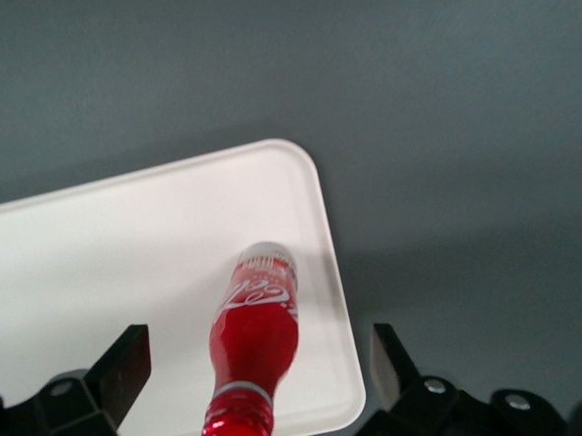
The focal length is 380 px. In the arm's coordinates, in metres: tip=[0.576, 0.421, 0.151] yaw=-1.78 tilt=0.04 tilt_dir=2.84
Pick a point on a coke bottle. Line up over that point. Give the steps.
Coke bottle: at (254, 326)
Spot straight below the gripper: (270, 233)
Offset right in the image: about -0.003 m
Offset up in the image: about -0.010 m
Image right, in the arm's axes = (cos(yaw), sin(yaw)) = (cos(-1.78), sin(-1.78)) = (-0.208, -0.978)
Image up, in the arm's axes = (-sin(yaw), cos(yaw)) = (0.978, -0.208)
Move = offset right * image right + offset up * image up = -0.003 * (-0.208, -0.978) + (-0.010) * (0.978, -0.208) = (-0.009, 0.005) m
New position = tip + move = (0.576, 0.421) + (-0.009, 0.005) = (0.567, 0.426) m
Length of the move = sqrt((-0.009)^2 + 0.005^2) = 0.010 m
Already lined up (within 0.02 m)? 0.010 < 0.02, so yes
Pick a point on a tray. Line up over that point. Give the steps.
Tray: at (70, 265)
Spot straight below the gripper: (270, 233)
Offset right in the image: about -0.173 m
Offset up in the image: about -0.024 m
Image right, in the arm's axes = (cos(yaw), sin(yaw)) = (cos(-1.78), sin(-1.78)) = (-0.208, -0.978)
Image up, in the arm's axes = (-sin(yaw), cos(yaw)) = (0.978, -0.208)
Move = offset right * image right + offset up * image up = -0.173 * (-0.208, -0.978) + (-0.024) * (0.978, -0.208) = (0.013, 0.174) m
New position = tip + move = (0.576, 0.421) + (0.013, 0.174) = (0.589, 0.595) m
Length of the move = sqrt(0.013^2 + 0.174^2) = 0.174 m
Already lined up (within 0.02 m)? 0.174 >= 0.02, so no
